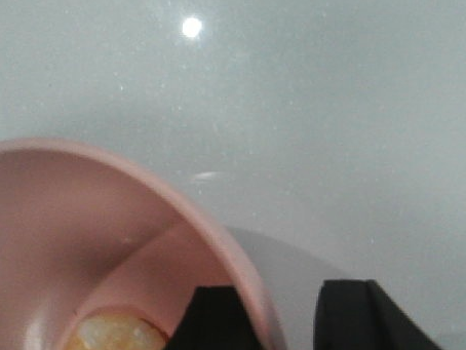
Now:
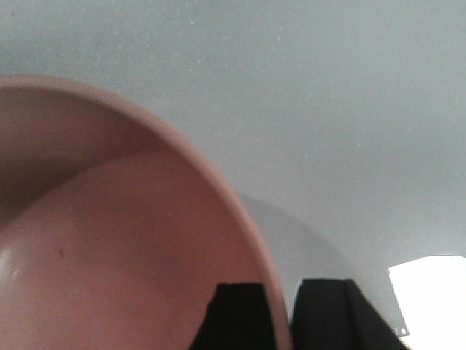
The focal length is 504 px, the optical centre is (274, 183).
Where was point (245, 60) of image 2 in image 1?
[196, 152]
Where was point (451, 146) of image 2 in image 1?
[412, 198]
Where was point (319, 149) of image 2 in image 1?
[279, 224]
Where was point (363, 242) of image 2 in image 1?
hidden
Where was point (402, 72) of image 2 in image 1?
[345, 133]
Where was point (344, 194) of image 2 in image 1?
[311, 267]
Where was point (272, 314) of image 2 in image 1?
on the gripper
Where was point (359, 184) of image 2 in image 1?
[325, 254]
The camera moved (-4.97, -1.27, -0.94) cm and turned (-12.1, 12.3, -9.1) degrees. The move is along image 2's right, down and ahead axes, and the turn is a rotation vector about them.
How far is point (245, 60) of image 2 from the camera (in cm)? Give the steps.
Match in image 1: (196, 152)
Lens distortion: small
Without the rotation = (196, 152) rotated by (12.1, -12.3, 9.1) degrees = (90, 14)
Parallax in x = 90 - 245 = -155 px
Pixels from centre = 90 - 274 = -184 px
Depth = (focal length * move right - pixels from centre * move ahead) / parallax = (504 * (-4.97) - (-184) * (-0.94)) / (-155) = (-2504.88 - 172.96) / (-155) = -2677.84 / (-155) = 17.3 cm
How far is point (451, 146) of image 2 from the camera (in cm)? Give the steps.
Match in image 1: (412, 198)
Lens distortion: small
Without the rotation = (412, 198) rotated by (12.1, -12.3, 9.1) degrees = (306, 105)
Parallax in x = 306 - 451 = -145 px
Pixels from centre = 306 - 274 = 32 px
Depth = (focal length * move right - pixels from centre * move ahead) / parallax = (504 * (-4.97) - 32 * (-0.94)) / (-145) = (-2504.88 - (-30.08)) / (-145) = -2474.8 / (-145) = 17.1 cm
